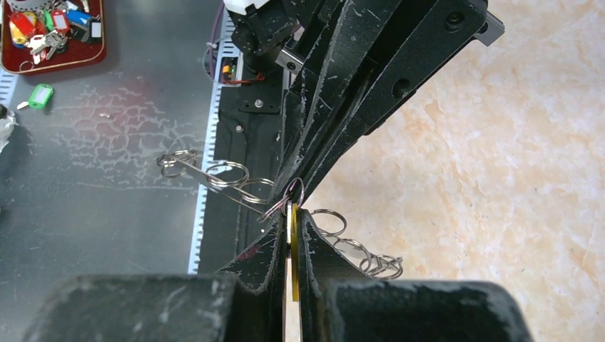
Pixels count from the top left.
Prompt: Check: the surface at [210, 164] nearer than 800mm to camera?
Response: Yes

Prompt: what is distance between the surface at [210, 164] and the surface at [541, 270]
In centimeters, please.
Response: My estimate is 52.5cm.

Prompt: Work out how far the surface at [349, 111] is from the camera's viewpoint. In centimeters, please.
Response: 14.8cm.

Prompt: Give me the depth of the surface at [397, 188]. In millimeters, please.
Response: I'd say 483mm.

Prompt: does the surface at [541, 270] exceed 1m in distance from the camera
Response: No

